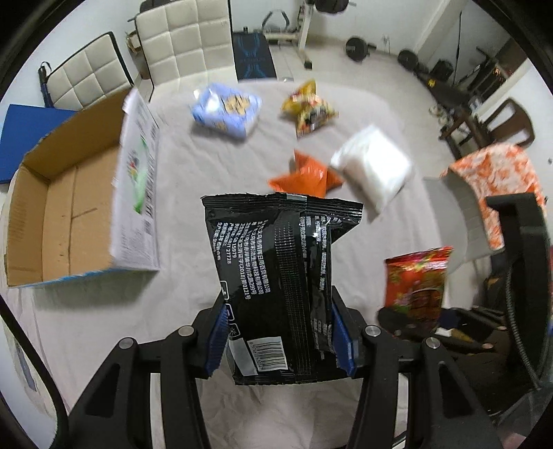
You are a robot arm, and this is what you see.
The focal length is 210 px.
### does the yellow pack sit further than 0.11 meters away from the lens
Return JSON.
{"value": true}

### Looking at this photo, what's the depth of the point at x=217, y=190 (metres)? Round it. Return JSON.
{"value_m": 0.27}

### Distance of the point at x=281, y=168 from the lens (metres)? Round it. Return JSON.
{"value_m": 0.29}

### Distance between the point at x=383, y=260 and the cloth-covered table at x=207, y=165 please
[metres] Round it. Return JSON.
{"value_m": 0.28}

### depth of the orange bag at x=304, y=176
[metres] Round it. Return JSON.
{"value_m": 0.24}

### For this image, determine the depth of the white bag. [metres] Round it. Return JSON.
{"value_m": 0.27}

